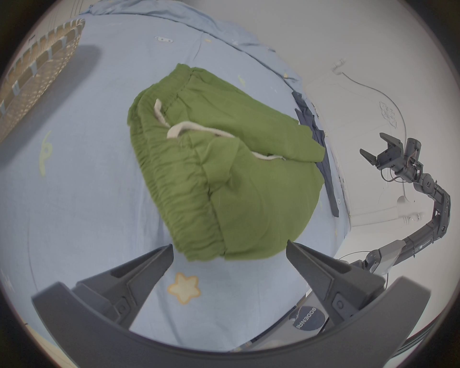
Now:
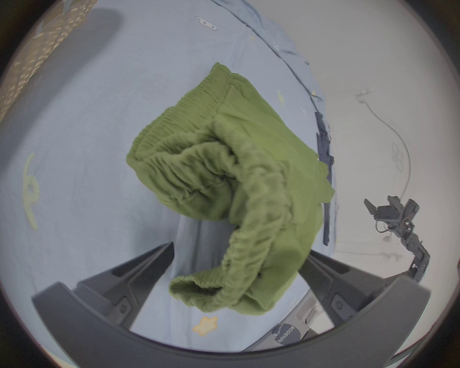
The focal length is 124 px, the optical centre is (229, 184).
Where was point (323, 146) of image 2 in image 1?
[306, 120]
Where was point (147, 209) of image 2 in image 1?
[120, 151]
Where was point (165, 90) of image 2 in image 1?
[134, 86]
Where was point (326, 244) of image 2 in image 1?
[337, 215]
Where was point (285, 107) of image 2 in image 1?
[247, 86]
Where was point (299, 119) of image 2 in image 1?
[268, 95]
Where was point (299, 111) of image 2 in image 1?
[268, 90]
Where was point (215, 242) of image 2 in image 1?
hidden
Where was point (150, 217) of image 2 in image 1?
[121, 157]
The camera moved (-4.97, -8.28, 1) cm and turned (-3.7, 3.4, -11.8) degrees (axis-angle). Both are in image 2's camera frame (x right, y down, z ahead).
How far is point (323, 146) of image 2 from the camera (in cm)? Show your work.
Same point in image 1: (306, 120)
Lens distortion: too large to triangulate
Estimated depth ≈ 50.0 cm
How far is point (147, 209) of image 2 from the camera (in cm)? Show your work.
Same point in image 1: (120, 151)
Lens distortion: too large to triangulate
Estimated depth ≈ 8.2 cm
